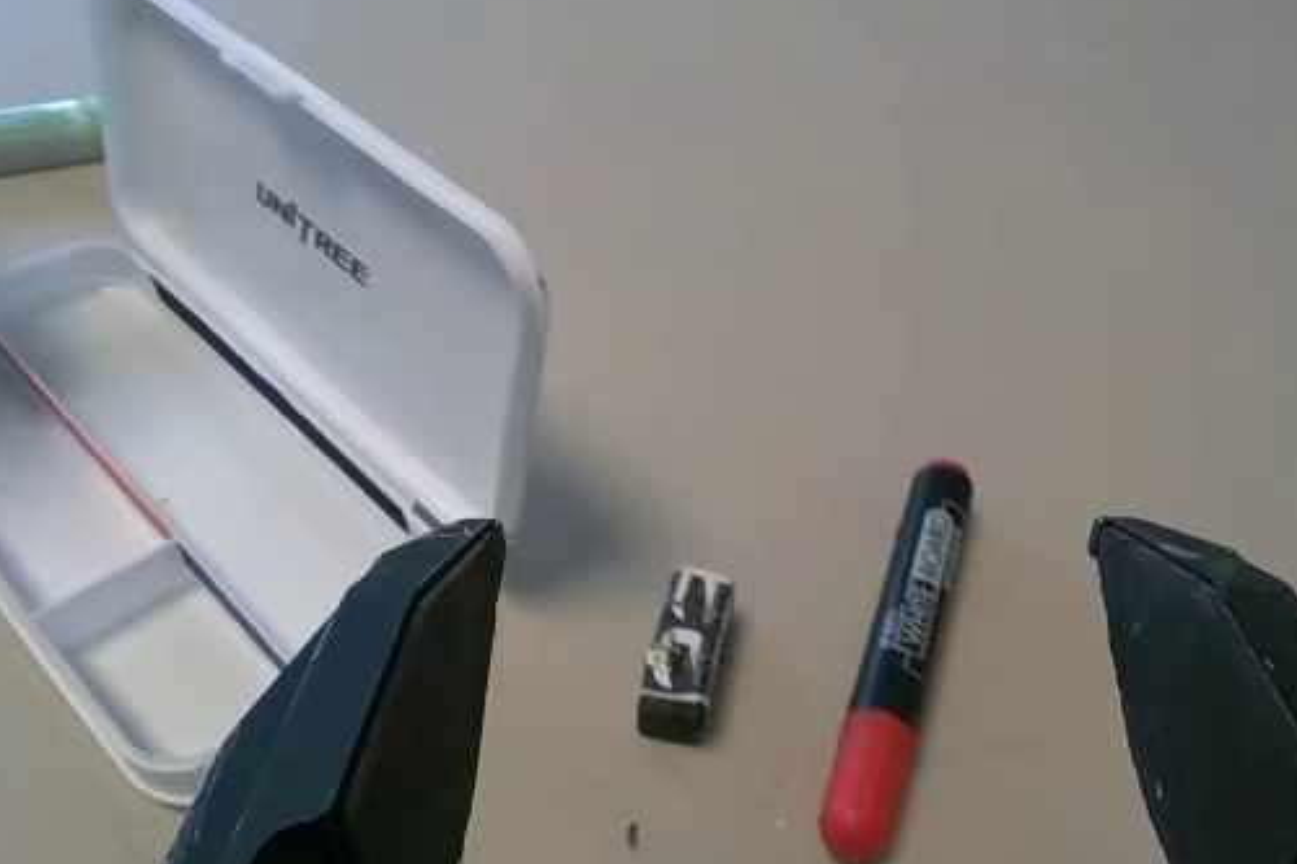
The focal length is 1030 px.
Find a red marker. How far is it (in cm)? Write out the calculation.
Location: (880, 730)
Edge pixels: (866, 654), (928, 670)
Apparent size = sqrt((928 - 866)^2 + (670 - 654)^2) = 64 px
Real size: about 1.6 cm
Depth = focal length * real size / apparent size = 1030 * 1.6 / 64 = 25.8 cm
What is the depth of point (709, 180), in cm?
41.6
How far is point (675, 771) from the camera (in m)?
0.238
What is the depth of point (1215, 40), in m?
0.569
